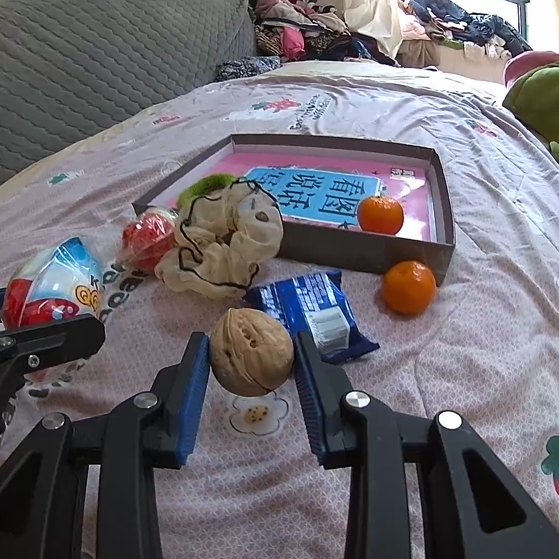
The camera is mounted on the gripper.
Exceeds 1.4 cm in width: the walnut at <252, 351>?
yes
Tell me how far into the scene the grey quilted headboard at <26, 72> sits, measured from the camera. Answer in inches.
22 in
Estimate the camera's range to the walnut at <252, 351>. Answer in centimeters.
10 cm
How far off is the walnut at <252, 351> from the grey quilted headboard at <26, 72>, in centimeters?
93 cm
